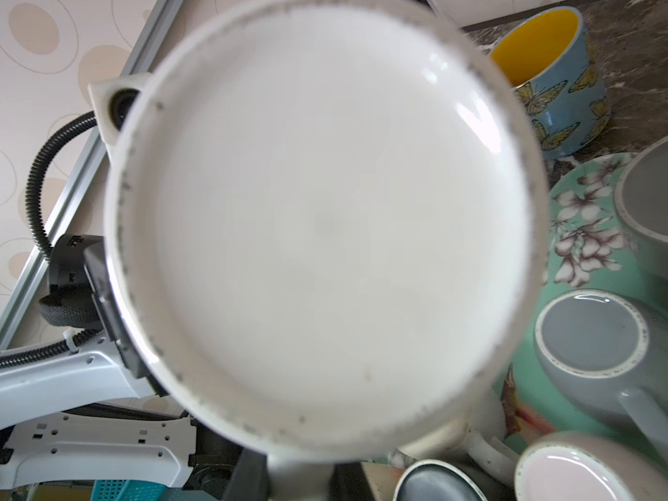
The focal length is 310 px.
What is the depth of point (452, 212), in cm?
5.0
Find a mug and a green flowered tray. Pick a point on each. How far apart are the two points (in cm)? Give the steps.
Mug: at (547, 41), depth: about 31.5 cm
Green flowered tray: at (591, 258), depth: about 28.8 cm
Offset across the image: about 20.5 cm
Depth offset = 31.5 - 28.8 = 2.7 cm
Distance = sqrt(offset across the image^2 + depth offset^2) = sqrt(20.5^2 + 2.7^2) = 20.7 cm
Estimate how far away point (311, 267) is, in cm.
5.0
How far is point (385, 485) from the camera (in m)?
0.272
